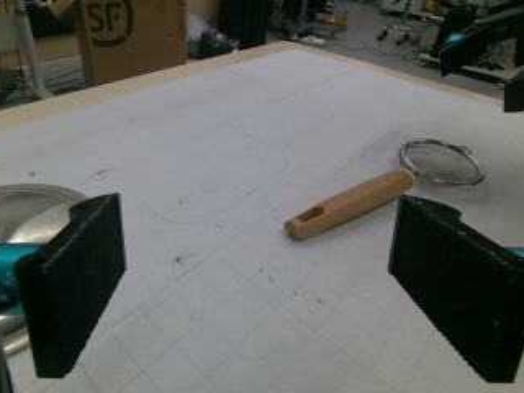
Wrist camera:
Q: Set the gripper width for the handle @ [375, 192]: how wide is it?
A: 1.9 cm
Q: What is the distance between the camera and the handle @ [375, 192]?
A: 27.2 cm
